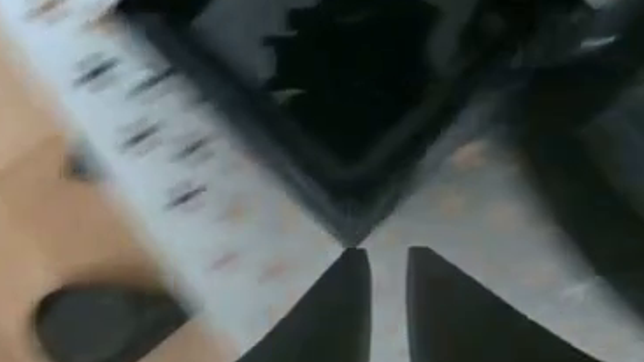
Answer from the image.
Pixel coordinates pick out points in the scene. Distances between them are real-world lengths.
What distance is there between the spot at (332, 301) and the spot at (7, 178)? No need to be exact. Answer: Approx. 24 cm
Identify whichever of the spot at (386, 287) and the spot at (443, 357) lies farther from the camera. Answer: The spot at (386, 287)
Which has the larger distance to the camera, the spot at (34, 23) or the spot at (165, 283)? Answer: The spot at (165, 283)
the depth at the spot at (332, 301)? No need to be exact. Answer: Approx. 8 cm
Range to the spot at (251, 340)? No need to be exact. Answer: Approx. 13 cm
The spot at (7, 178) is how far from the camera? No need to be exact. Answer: Approx. 27 cm
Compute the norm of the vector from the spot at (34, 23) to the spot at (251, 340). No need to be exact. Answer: Approx. 8 cm
